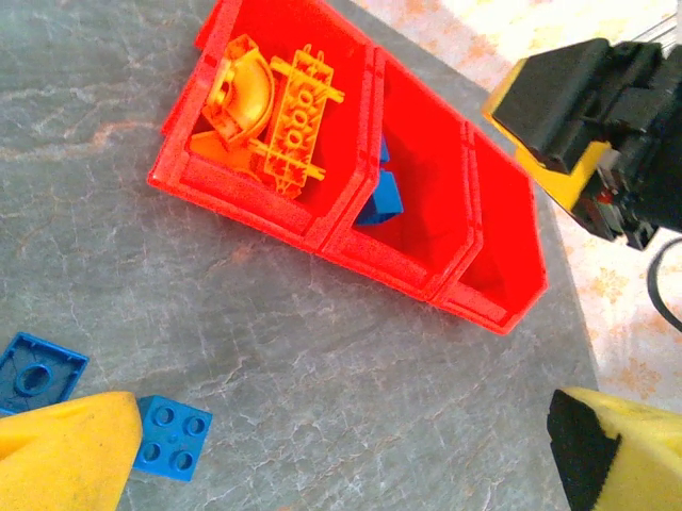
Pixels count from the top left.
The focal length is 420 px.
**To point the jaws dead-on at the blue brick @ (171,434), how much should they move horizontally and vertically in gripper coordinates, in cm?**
left: 7.9, then down: 8.8

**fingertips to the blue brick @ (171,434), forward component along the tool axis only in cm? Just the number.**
6.9

